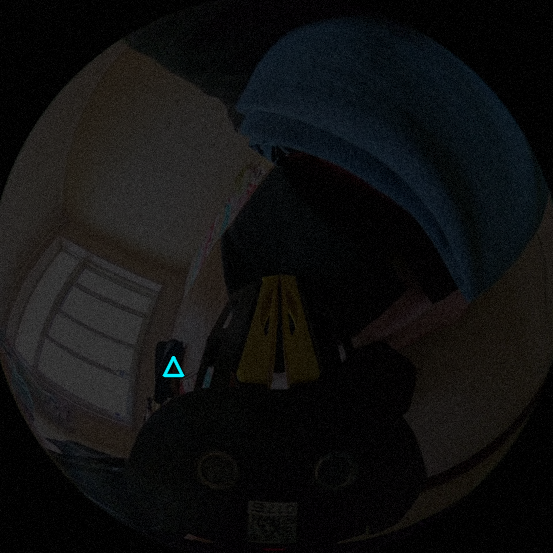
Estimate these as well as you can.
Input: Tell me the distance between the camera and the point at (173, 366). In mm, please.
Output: 660 millimeters
